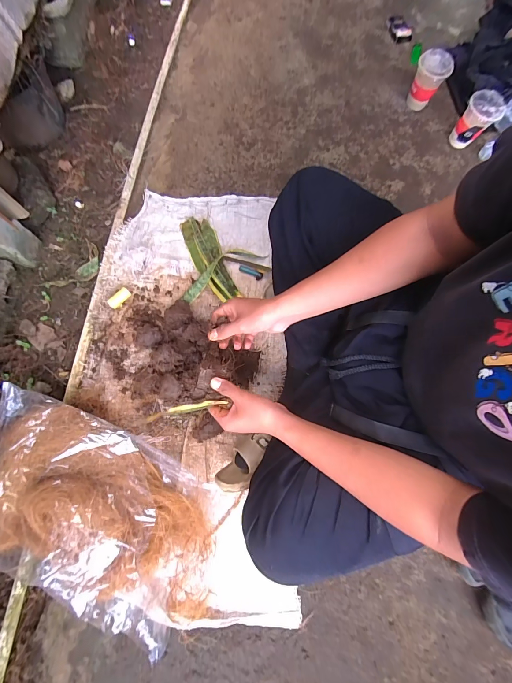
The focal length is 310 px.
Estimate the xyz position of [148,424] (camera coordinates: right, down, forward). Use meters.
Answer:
(-0.236, 0.182, 0.682)

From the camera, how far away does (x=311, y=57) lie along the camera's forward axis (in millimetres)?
1009

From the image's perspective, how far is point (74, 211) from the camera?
0.813 metres

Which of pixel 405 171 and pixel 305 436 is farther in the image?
pixel 405 171

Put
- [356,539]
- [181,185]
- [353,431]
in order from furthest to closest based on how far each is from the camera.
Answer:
[181,185] → [353,431] → [356,539]

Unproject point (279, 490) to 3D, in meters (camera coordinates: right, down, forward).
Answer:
(0.033, 0.210, 0.437)

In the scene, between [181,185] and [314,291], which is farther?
[181,185]

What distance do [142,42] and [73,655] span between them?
1562mm

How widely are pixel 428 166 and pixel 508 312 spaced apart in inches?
32.74

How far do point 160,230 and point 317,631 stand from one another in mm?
933

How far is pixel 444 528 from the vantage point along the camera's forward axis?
0.328 metres

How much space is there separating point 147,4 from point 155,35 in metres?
0.110

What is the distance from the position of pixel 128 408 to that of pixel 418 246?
2.051 feet

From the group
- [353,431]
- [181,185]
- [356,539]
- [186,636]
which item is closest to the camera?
[356,539]

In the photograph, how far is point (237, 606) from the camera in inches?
23.20

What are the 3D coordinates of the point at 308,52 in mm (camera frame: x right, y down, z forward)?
(173, -954, 1024)

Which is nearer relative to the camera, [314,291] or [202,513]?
[314,291]

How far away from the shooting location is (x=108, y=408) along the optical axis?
676 millimetres

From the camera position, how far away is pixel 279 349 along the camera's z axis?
0.717 m

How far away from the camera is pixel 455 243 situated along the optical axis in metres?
0.375

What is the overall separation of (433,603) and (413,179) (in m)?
1.012

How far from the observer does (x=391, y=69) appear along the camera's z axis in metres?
1.010

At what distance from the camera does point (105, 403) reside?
0.679m
